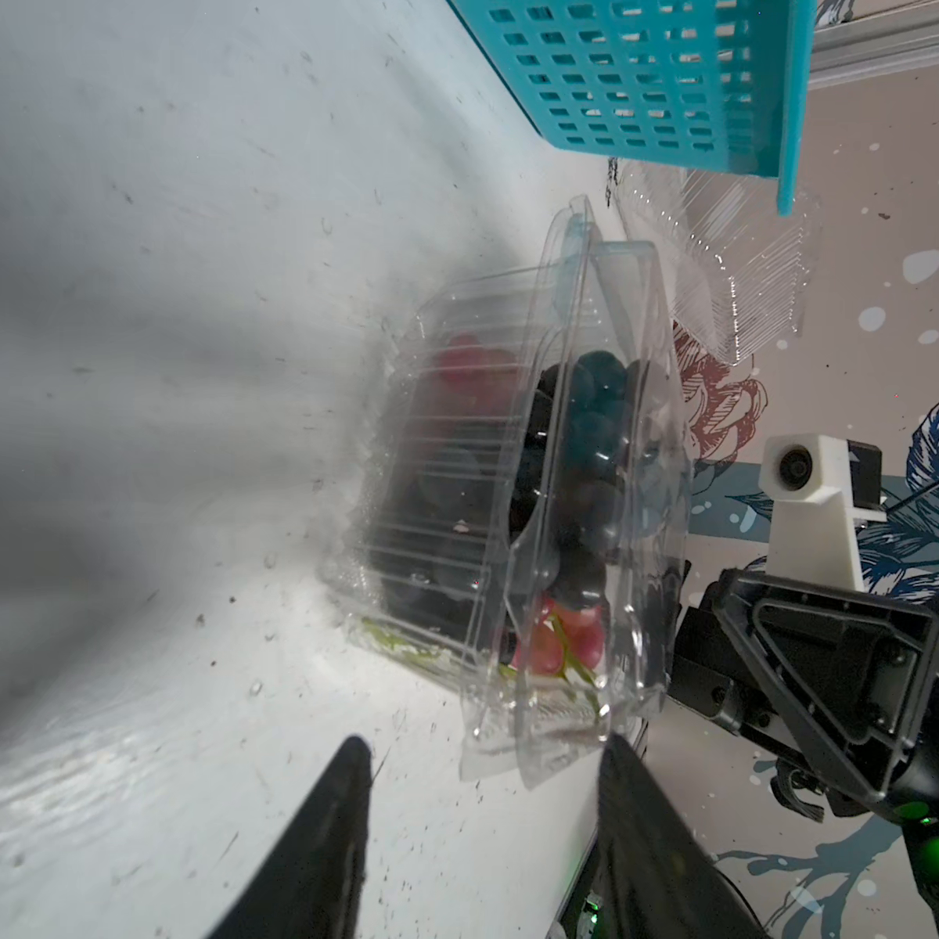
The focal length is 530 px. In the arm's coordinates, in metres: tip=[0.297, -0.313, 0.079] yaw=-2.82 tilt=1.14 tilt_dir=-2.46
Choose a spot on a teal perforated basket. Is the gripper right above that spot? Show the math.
Teal perforated basket: at (675, 83)
Spot straight below the gripper: (241, 674)
Error right in the image ≈ 0.120 m
Error up in the image ≈ 0.153 m
Image right, in the arm's axes = (cos(yaw), sin(yaw)) = (cos(-2.82), sin(-2.82)) = (-0.949, -0.316)
Image up, in the arm's axes = (-sin(yaw), cos(yaw)) = (0.316, -0.949)
Move = error right × image right + error up × image up = 0.120 × (-0.949, -0.316) + 0.153 × (0.316, -0.949) = (-0.066, -0.183) m
Target = tip + move = (0.297, -0.313) + (-0.066, -0.183) = (0.231, -0.496) m
Distance to move = √((-0.066)² + (-0.183)²) = 0.195 m
Lined up (within 0.02 m)? 0.195 ≥ 0.02, so no
